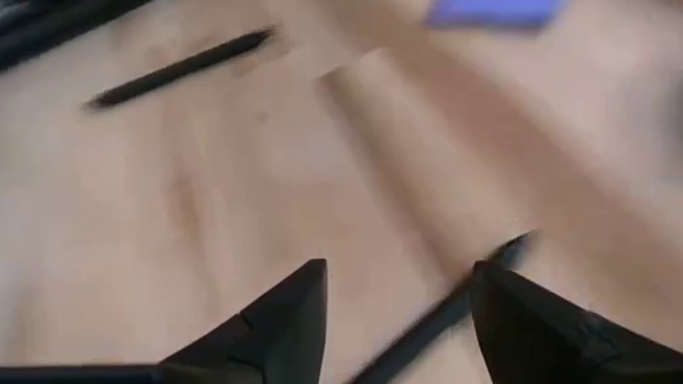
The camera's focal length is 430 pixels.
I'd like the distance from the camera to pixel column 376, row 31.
286 mm
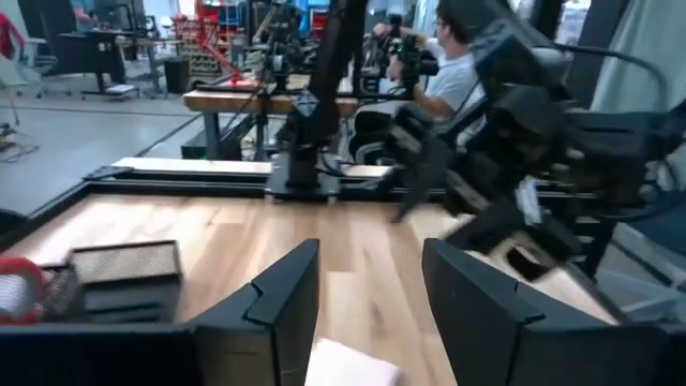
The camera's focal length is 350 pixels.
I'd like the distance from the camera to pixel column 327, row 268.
440 mm
